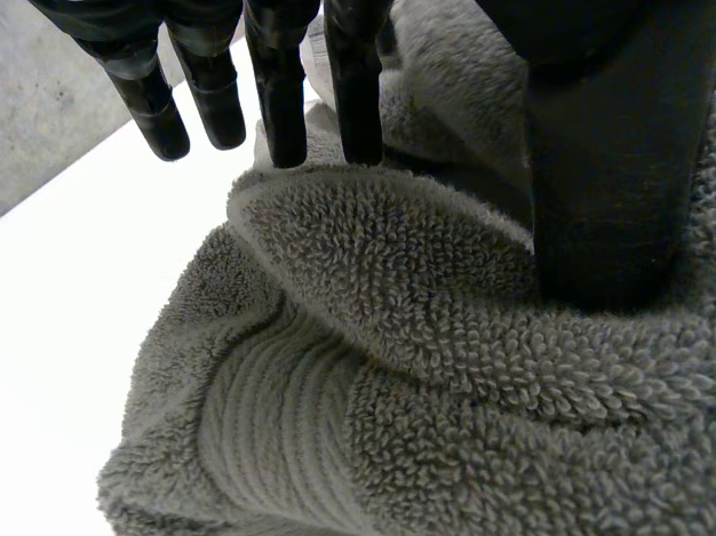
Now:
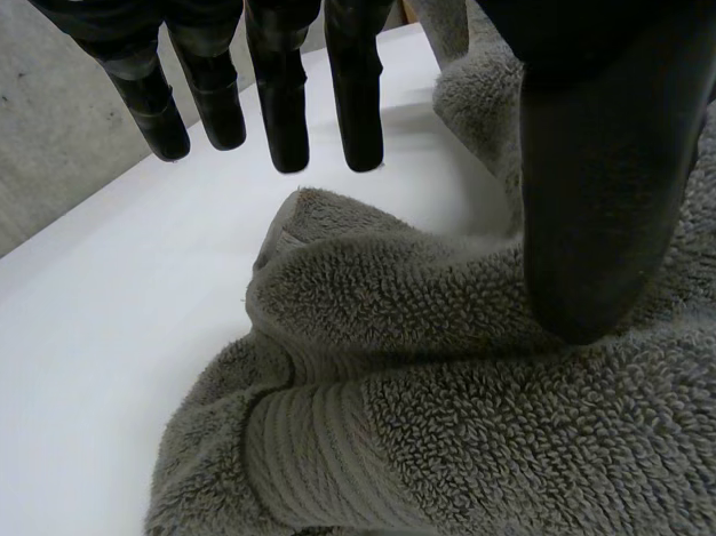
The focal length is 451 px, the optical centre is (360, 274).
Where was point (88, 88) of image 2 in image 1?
[31, 65]
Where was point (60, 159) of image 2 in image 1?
[5, 145]
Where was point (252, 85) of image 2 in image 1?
hidden
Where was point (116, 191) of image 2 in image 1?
[72, 177]
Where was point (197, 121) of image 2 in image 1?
hidden
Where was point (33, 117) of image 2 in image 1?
out of view
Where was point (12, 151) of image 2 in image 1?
out of view
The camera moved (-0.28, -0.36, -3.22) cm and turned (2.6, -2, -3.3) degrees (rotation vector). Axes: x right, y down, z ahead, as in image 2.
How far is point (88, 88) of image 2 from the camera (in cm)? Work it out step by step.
Match in image 1: (31, 65)
Lens distortion: small
Without the rotation = (31, 65) rotated by (-2.6, 2, 3.3) degrees = (72, 77)
Shift in x = 72 - 88 = -16 px
Pixels from centre = 72 - 360 = -288 px
Depth = (focal length * move right - pixels from centre * move ahead) / shift = (451 * (-0.28) - (-288) * (-3.22)) / (-16) = (-126.28 - 927.36) / (-16) = -1053.64 / (-16) = 65.9 cm
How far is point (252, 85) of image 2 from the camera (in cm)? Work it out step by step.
Match in image 1: hidden, so can't triangulate
Depth: about 88.4 cm
